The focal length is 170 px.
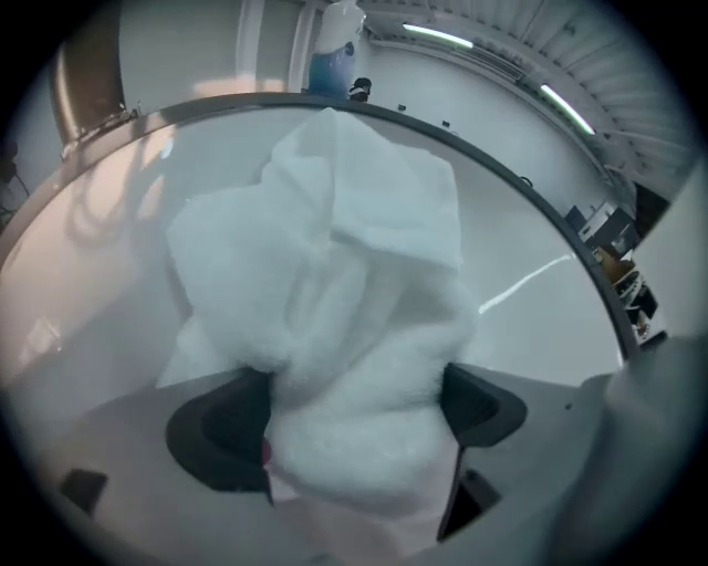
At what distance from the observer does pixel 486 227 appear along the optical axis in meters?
0.80
